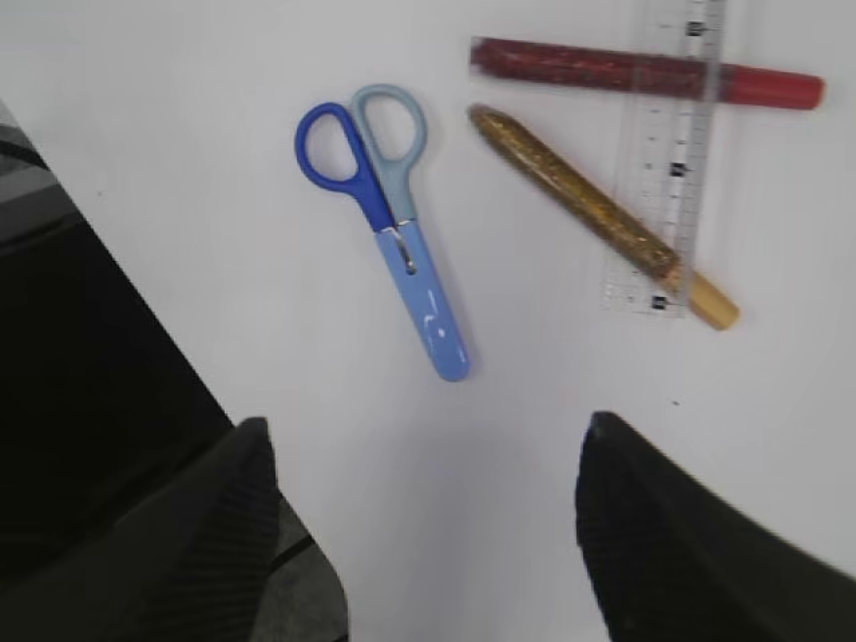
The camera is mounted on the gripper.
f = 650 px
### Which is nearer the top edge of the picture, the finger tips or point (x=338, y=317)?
point (x=338, y=317)

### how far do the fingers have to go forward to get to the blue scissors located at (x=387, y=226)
0.152 m

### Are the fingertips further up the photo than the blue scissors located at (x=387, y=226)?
no

